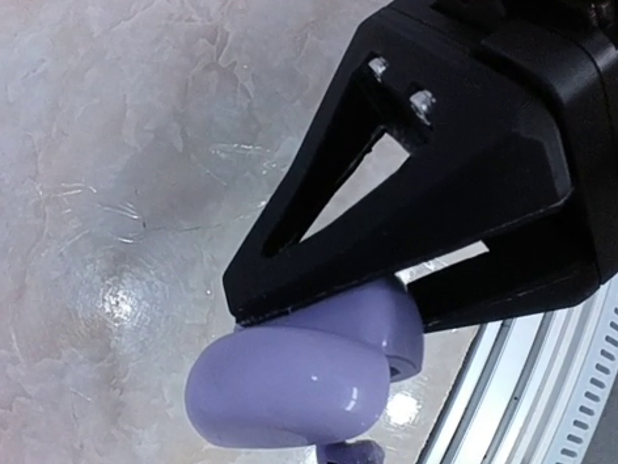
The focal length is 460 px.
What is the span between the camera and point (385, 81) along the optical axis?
9.3cm

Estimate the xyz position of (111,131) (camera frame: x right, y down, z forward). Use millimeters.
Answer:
(-111, -57, 241)

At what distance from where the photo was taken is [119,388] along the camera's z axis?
0.227 m

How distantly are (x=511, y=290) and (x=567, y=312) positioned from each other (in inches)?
8.94

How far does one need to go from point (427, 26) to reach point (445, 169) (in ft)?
0.121

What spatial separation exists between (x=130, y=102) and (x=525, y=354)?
285mm

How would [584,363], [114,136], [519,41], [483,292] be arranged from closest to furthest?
[519,41] < [483,292] < [114,136] < [584,363]

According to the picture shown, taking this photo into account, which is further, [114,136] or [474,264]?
[114,136]

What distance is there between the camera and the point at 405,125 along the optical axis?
0.102 m

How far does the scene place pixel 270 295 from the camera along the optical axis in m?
0.096

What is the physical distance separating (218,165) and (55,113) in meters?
0.104

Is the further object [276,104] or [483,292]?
[276,104]

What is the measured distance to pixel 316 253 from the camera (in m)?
0.090

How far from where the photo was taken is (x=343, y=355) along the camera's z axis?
0.079 m

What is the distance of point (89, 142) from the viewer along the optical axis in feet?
0.781

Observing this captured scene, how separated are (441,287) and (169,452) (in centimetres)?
19.6

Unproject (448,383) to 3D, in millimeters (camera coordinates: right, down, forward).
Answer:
(82, 90, 257)

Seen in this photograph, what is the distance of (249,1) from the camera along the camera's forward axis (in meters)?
0.262

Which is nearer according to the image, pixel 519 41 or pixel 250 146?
pixel 519 41

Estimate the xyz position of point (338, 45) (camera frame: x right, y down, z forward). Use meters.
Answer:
(0.017, -0.114, 0.268)

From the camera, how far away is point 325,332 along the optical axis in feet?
0.272

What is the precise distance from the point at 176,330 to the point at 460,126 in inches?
7.96

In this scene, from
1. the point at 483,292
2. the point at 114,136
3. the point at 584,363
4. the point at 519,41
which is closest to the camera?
the point at 519,41
